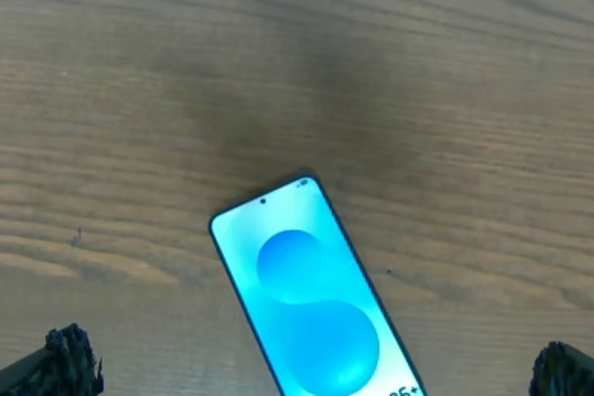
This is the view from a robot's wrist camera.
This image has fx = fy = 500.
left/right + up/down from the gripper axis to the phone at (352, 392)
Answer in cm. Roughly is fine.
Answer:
2 right / 15 down
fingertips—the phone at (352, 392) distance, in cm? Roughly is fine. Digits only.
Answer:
20
